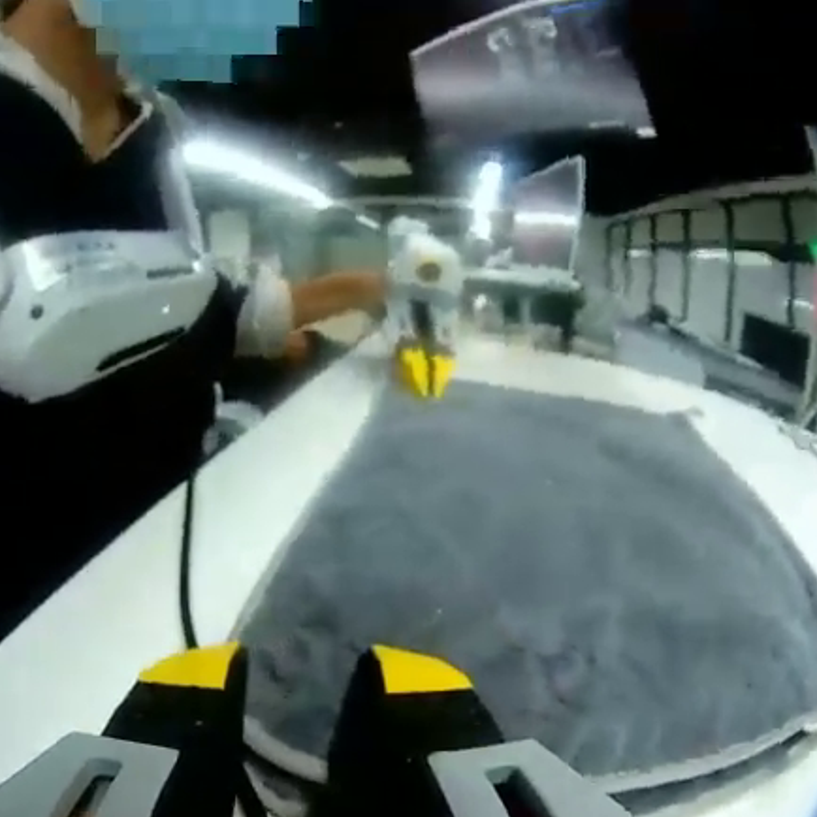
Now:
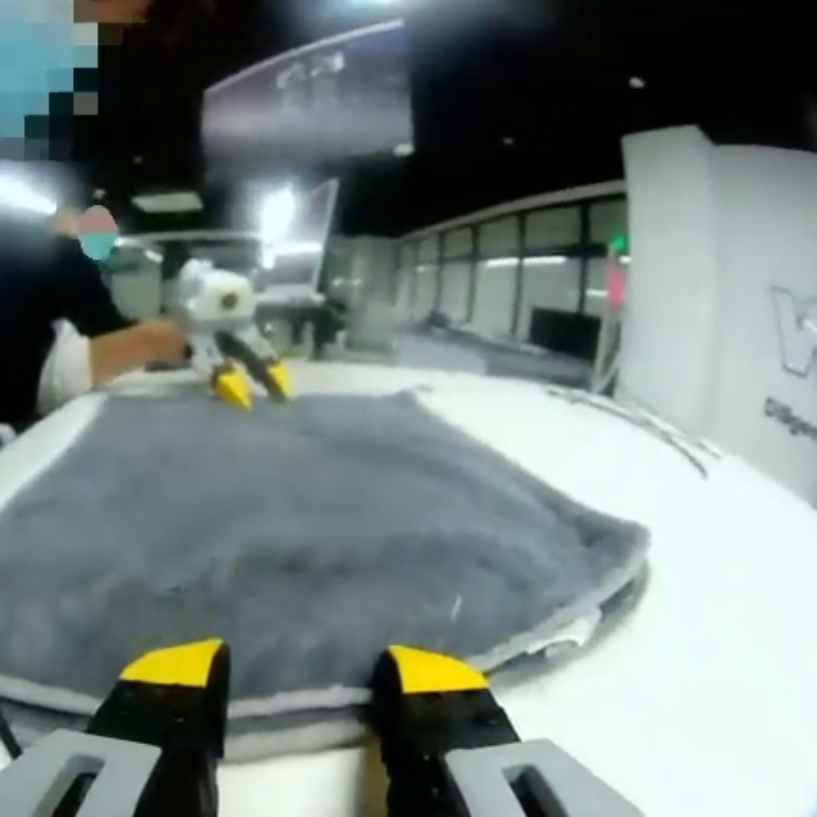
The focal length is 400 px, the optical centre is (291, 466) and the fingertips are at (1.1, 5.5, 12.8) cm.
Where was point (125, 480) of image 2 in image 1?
[443, 494]
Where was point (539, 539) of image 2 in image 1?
[799, 629]
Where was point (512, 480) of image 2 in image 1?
[783, 550]
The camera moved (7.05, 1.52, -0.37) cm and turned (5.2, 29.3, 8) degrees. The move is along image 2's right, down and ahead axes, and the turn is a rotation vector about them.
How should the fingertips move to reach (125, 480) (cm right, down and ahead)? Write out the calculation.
Match in image 1: (443, 494)
Lens distortion: too large to triangulate
Depth by eye: about 22.8 cm
Right of the camera: about -10.1 cm
Down from the camera: about 0.9 cm
Offset = (right, down, depth) - fingertips = (-10.1, 0.9, 22.8) - (1.1, 5.5, 12.8) = (-11.2, -4.6, 10.0) cm
Would the fingertips close on that exact spot? no
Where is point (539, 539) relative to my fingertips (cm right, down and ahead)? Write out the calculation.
Match in image 1: (799, 629)
Lens distortion: too large to triangulate
Depth by eye: about 17.0 cm
Right of the camera: about 12.4 cm
Down from the camera: about 3.7 cm
Offset = (right, down, depth) - fingertips = (12.4, 3.7, 17.0) - (1.1, 5.5, 12.8) = (11.3, -1.8, 4.2) cm
Would the fingertips close on that exact spot? no
